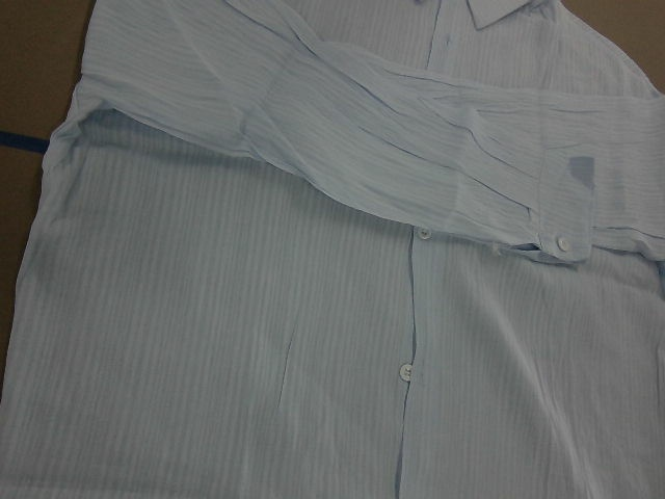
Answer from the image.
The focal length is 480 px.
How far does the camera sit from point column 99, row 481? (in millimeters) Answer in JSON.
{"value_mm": 289}
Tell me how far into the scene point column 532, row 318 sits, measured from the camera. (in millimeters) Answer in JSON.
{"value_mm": 405}
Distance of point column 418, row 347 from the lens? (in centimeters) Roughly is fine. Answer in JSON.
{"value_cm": 37}
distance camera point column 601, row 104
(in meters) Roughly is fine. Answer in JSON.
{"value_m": 0.49}
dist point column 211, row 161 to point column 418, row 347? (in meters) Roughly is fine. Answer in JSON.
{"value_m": 0.21}
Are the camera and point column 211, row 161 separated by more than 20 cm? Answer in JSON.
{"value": true}
